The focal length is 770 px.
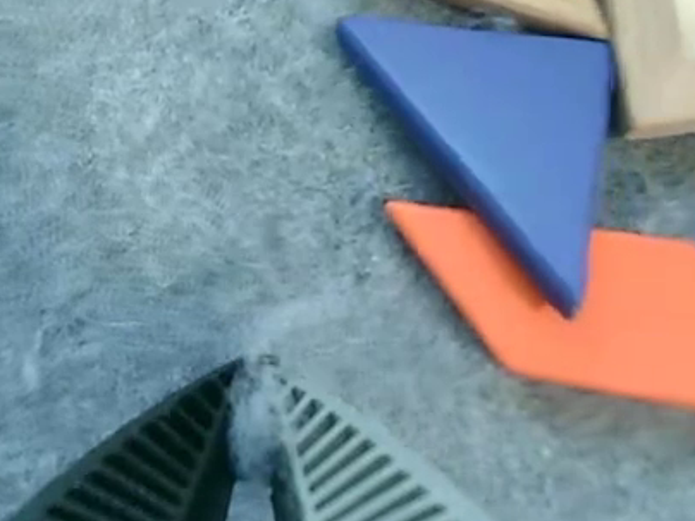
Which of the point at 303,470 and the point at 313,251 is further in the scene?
the point at 313,251

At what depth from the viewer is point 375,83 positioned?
0.137 metres

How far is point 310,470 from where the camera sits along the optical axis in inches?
4.00

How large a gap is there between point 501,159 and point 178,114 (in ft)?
0.208

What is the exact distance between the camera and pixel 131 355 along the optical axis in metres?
0.145

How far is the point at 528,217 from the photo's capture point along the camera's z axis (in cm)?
12.1

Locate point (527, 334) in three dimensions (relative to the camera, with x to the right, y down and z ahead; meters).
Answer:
(0.028, 0.012, 0.125)

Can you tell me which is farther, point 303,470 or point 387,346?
point 387,346

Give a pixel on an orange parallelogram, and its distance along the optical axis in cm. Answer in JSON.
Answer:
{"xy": [625, 315], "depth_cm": 12.3}

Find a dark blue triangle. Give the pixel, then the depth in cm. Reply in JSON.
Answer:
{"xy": [496, 126], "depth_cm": 12.6}

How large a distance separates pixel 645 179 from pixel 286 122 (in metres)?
0.063

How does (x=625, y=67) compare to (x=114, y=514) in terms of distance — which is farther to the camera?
(x=625, y=67)

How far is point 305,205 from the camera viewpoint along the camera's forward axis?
0.469ft

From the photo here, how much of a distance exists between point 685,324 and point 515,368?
1.00 inches

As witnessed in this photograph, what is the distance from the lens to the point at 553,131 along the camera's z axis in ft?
0.410

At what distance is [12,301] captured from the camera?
0.492ft

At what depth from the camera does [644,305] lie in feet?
0.403

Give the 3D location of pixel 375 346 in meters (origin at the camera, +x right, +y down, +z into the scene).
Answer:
(0.005, 0.015, 0.138)

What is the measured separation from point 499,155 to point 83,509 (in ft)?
0.261
